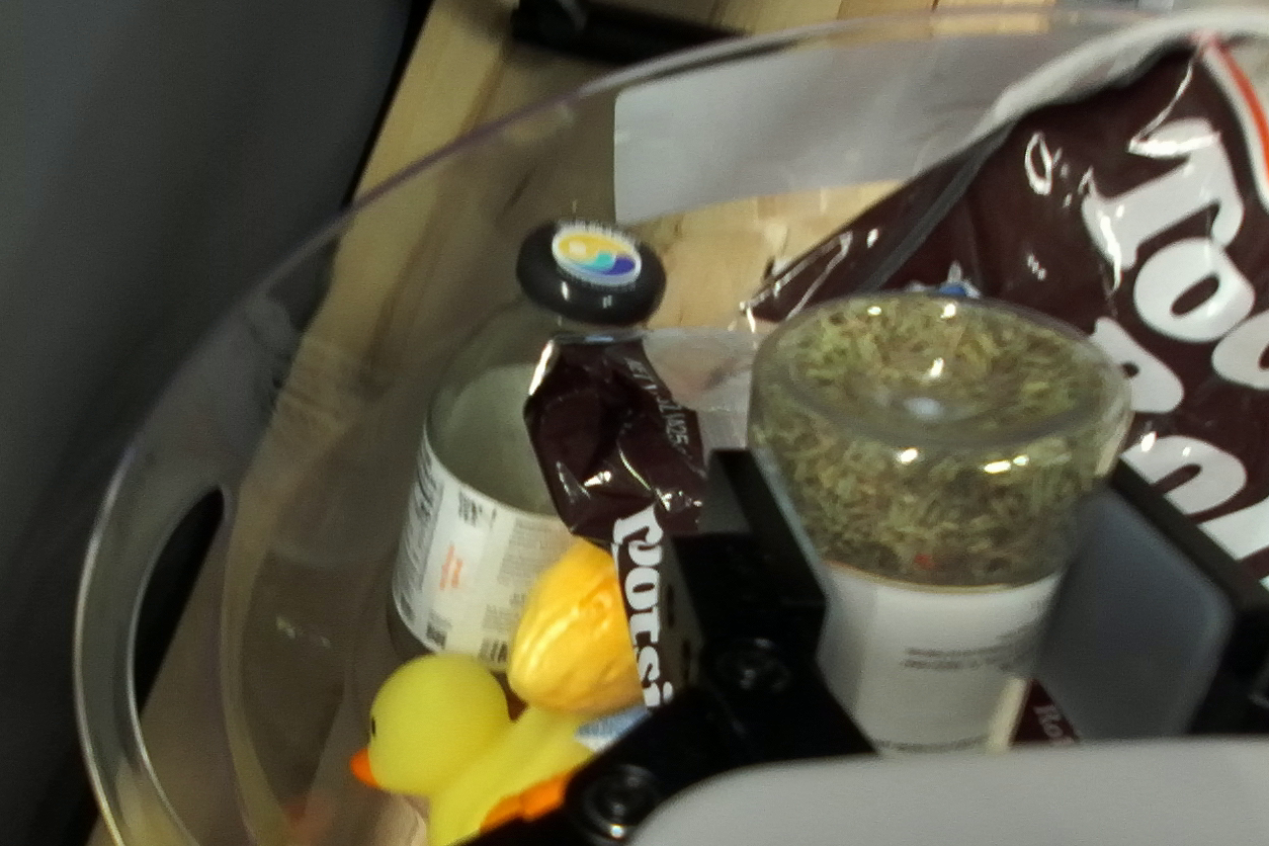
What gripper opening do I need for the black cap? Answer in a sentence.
It measures about 4.1 centimetres.
